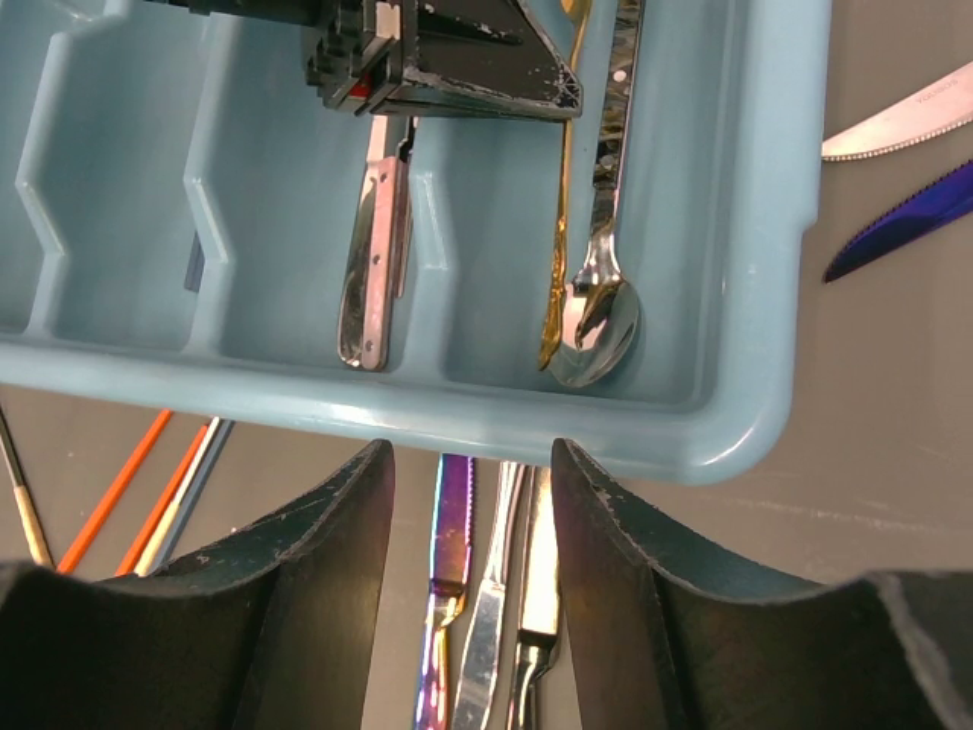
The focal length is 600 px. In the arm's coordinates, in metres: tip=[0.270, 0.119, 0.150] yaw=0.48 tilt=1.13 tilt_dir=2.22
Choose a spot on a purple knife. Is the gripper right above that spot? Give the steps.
Purple knife: pixel (944, 201)
Spot straight below the gripper: (522, 464)
Gap right in the image ~ 0.160 m
Gap up in the image ~ 0.110 m
Image right, in the arm's axes = (cos(yaw), sin(yaw)) = (cos(0.48), sin(0.48)) = (0.887, 0.462)
Image up, in the arm's axes = (-sin(yaw), cos(yaw)) = (-0.462, 0.887)
Move = gap right * image right + gap up * image up = 0.160 * (0.887, 0.462) + 0.110 * (-0.462, 0.887) = (0.091, 0.171) m
Target = tip + move = (0.270, 0.119) + (0.091, 0.171) = (0.361, 0.290) m
Distance to move = sqrt(0.091**2 + 0.171**2) = 0.194 m
Lined up (within 0.02 m)? 0.194 >= 0.02, so no
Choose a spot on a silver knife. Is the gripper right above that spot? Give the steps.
Silver knife: pixel (940, 107)
Spot straight below the gripper: (522, 464)
Gap right in the image ~ 0.163 m
Gap up in the image ~ 0.152 m
Image right, in the arm's axes = (cos(yaw), sin(yaw)) = (cos(0.48), sin(0.48)) = (0.887, 0.462)
Image up, in the arm's axes = (-sin(yaw), cos(yaw)) = (-0.462, 0.887)
Move = gap right * image right + gap up * image up = 0.163 * (0.887, 0.462) + 0.152 * (-0.462, 0.887) = (0.074, 0.210) m
Target = tip + move = (0.270, 0.119) + (0.074, 0.210) = (0.344, 0.329) m
Distance to move = sqrt(0.074**2 + 0.210**2) = 0.223 m
Lined up (within 0.02 m)? 0.223 >= 0.02, so no
